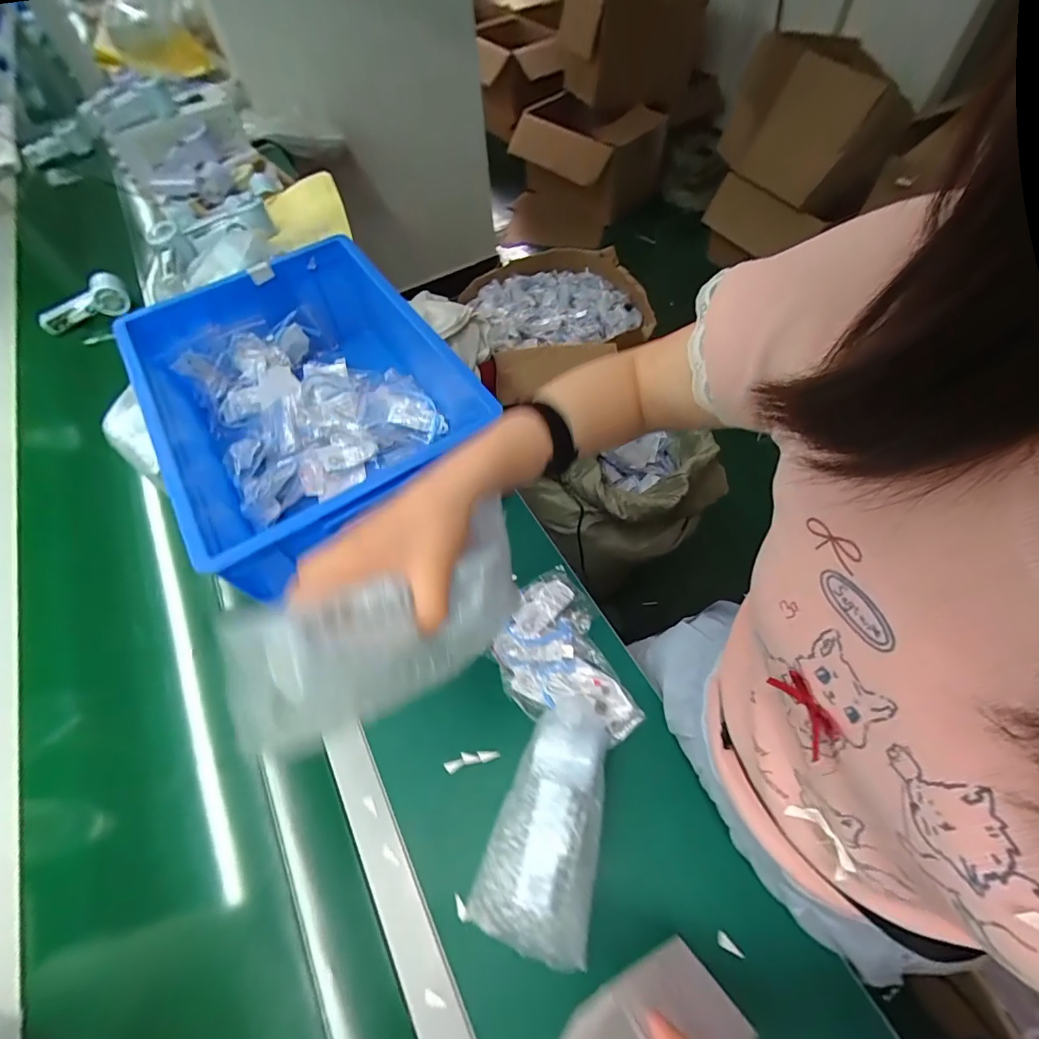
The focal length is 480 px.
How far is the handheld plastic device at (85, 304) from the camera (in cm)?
91.0
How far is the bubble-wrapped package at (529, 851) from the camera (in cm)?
45.3
